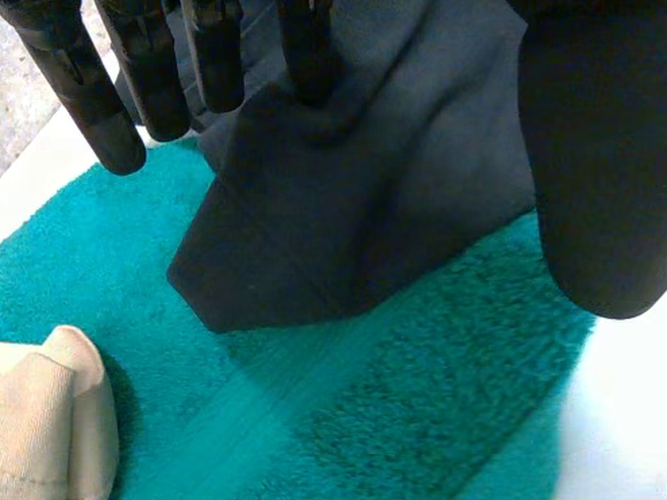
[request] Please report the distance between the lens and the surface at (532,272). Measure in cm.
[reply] Approximately 14.3 cm.
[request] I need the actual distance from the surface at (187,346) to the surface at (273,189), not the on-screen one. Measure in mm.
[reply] My estimate is 73 mm.
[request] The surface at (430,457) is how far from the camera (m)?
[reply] It's about 0.133 m away.
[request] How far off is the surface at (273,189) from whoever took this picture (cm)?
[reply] I'd say 16.3 cm.
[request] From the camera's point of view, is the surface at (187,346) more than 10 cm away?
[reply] yes
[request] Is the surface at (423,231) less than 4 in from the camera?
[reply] no
